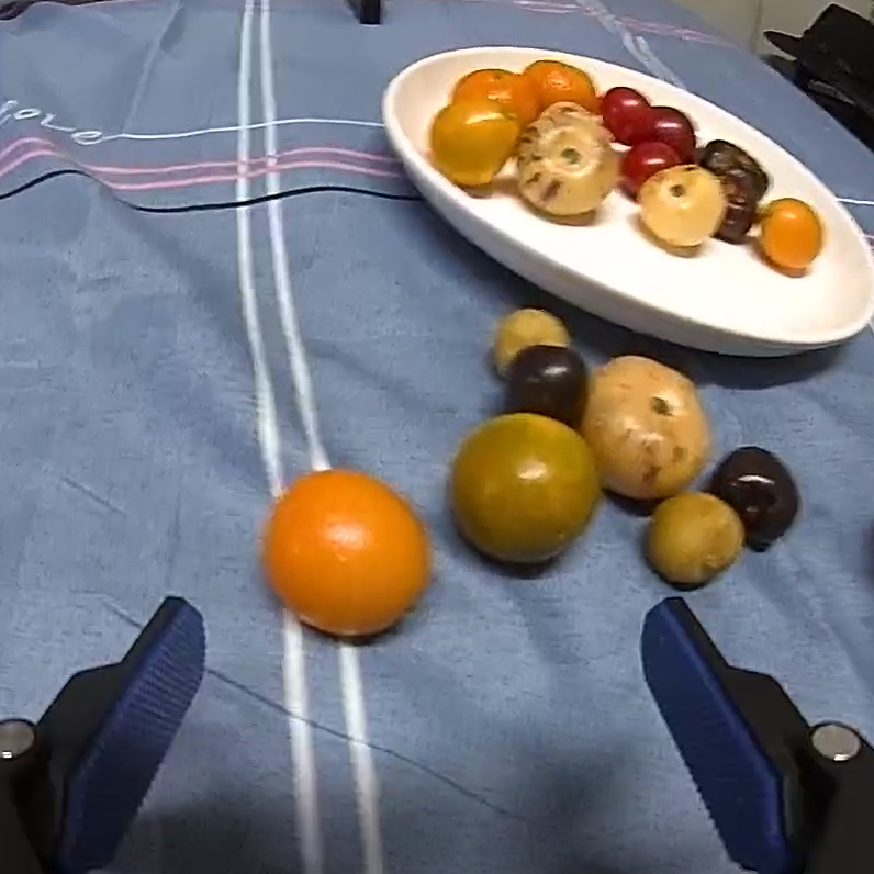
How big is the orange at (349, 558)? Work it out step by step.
Real size ≈ 3.9 cm
Edges: (276, 501), (412, 608)
Size in pixels = sqrt((412 - 276)^2 + (608 - 501)^2) = 173 px
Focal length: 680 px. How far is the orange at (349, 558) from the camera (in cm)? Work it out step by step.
Distance = focal length * real size / size in pixels = 680 * 3.9 / 173 = 15.3 cm
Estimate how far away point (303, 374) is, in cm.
20.9
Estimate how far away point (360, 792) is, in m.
0.135
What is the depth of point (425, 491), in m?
0.189
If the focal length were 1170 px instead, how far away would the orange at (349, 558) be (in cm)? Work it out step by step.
Distance = focal length * real size / size in pixels = 1170 * 3.9 / 173 = 26.4 cm
